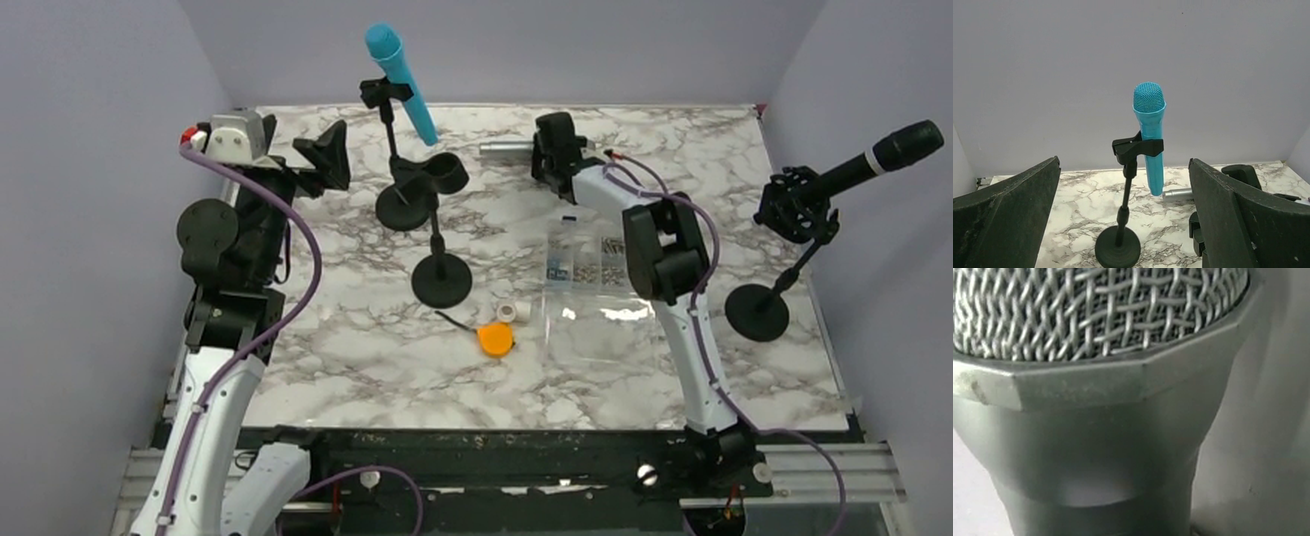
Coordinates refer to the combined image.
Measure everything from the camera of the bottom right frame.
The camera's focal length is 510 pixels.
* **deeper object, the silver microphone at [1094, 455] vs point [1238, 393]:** point [1238, 393]
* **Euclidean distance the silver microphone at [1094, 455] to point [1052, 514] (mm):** 16
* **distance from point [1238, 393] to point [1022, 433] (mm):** 48
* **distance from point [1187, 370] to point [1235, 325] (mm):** 9
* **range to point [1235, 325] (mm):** 68
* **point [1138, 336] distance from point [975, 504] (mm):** 265
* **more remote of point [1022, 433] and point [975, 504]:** point [975, 504]
